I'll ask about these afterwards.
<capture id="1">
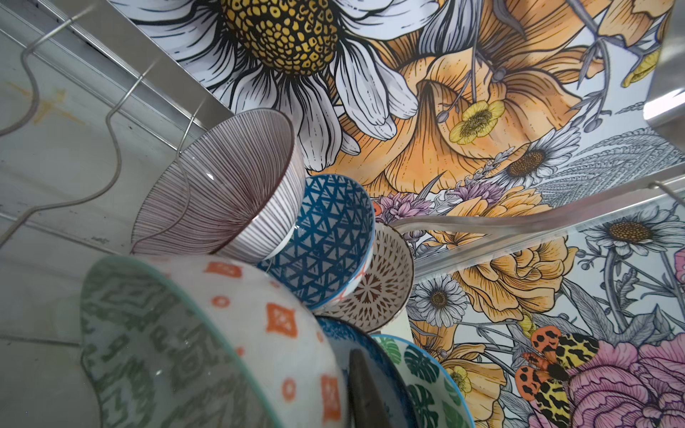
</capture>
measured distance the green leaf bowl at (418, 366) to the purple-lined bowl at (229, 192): 7.8 inches
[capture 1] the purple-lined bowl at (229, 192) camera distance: 7.3 inches
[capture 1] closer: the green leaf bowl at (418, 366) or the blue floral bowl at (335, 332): the blue floral bowl
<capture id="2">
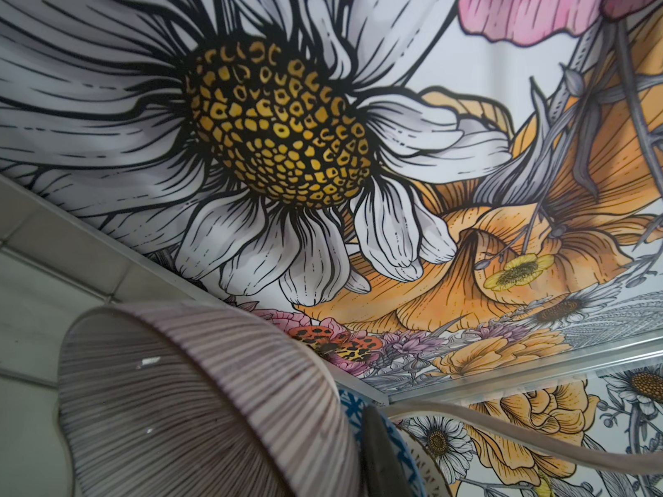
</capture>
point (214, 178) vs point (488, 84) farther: point (214, 178)
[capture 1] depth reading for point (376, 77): 10.0 inches
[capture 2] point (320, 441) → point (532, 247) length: 10.4 inches
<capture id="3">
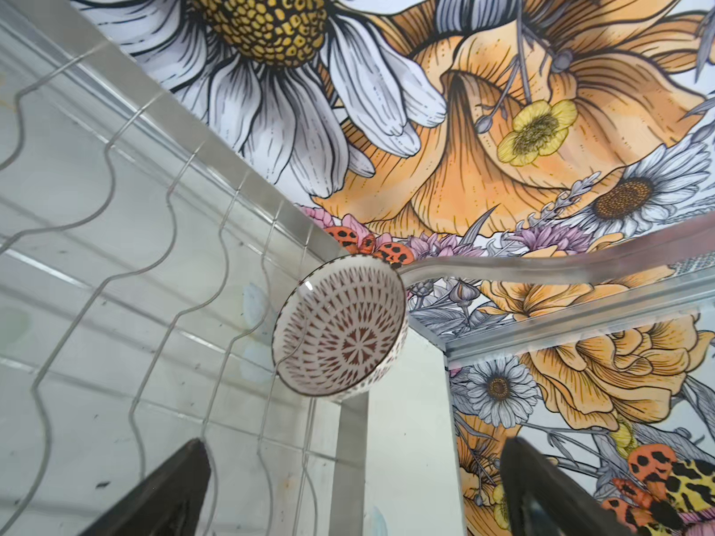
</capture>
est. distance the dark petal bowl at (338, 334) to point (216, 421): 4.4 inches
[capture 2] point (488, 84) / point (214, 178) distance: 6.3 inches
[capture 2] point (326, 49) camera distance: 5.1 inches
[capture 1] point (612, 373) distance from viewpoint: 15.6 inches
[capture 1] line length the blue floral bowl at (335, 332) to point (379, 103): 9.4 inches
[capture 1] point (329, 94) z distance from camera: 10.4 inches
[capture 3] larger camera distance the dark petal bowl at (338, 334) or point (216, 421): the dark petal bowl at (338, 334)
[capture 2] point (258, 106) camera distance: 5.7 inches
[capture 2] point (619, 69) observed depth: 5.6 inches
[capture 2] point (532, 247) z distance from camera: 9.7 inches
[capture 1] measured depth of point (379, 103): 10.9 inches
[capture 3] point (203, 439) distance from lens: 7.8 inches
